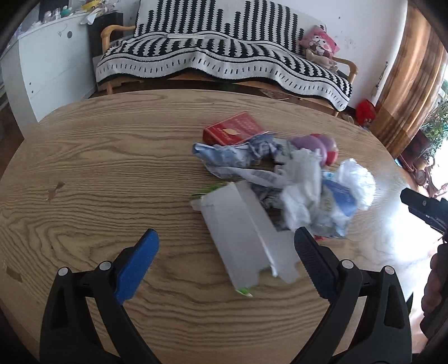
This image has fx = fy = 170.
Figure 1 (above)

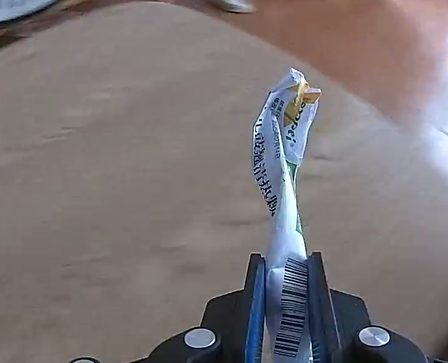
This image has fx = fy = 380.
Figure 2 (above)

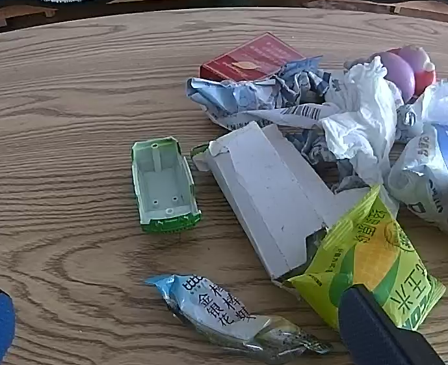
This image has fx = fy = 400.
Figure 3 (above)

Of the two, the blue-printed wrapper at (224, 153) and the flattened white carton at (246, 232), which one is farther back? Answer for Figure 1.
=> The blue-printed wrapper.
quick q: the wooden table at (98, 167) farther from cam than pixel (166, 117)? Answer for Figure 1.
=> No.
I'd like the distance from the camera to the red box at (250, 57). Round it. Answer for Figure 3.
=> 35 cm.
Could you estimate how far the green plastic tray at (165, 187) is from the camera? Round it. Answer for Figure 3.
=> 24 cm.
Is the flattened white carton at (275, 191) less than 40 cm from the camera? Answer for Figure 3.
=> Yes.
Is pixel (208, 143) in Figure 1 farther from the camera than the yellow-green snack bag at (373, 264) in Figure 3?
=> Yes.
